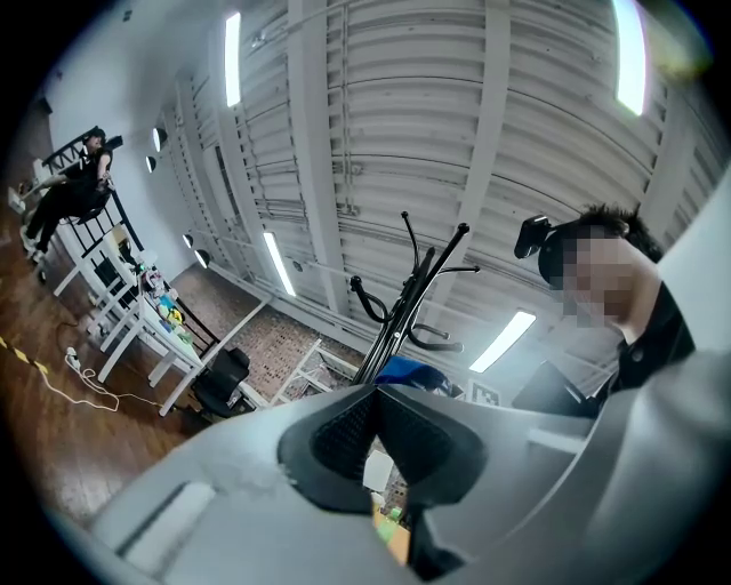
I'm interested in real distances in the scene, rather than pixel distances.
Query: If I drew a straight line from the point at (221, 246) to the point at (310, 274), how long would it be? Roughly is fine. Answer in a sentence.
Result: I get 3.4 m.
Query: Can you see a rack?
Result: Yes.
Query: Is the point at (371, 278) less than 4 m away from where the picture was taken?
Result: Yes.
